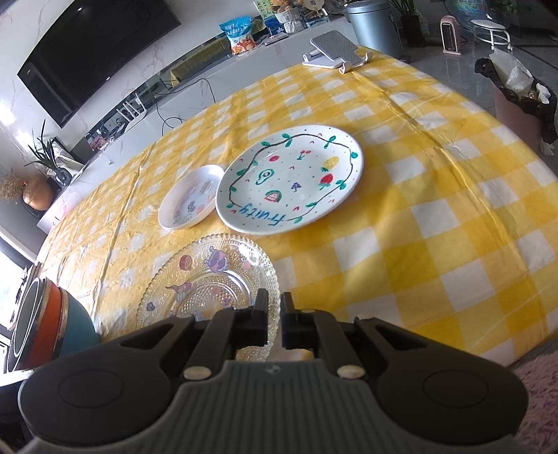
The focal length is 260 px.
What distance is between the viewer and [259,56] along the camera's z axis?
4.048 ft

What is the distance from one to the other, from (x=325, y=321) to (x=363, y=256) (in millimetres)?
96

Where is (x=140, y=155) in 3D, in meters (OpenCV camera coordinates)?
(-0.323, -0.190, 0.550)

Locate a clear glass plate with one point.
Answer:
[209, 279]

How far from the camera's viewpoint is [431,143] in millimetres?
199

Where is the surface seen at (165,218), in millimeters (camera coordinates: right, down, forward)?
(-132, -21, 297)

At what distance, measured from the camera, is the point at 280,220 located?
21.0 centimetres

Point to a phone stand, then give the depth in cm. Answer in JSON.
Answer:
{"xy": [335, 49], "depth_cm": 35.4}

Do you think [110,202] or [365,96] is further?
[110,202]

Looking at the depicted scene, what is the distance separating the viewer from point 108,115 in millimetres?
1524

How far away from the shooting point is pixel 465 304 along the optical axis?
4.79 inches

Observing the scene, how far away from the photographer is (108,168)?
5.224 ft

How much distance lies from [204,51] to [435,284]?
6.023ft

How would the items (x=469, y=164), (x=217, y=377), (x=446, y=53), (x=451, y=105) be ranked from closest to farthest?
1. (x=217, y=377)
2. (x=469, y=164)
3. (x=451, y=105)
4. (x=446, y=53)

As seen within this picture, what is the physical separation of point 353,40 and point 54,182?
2671 mm

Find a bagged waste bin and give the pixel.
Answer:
[523, 94]

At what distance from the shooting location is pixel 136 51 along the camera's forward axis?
1.166 m

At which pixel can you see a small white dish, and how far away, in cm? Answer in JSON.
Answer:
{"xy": [190, 203], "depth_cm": 30.2}

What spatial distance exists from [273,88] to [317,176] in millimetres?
299

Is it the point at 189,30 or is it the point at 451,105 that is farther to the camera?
the point at 189,30

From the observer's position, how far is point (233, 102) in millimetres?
468
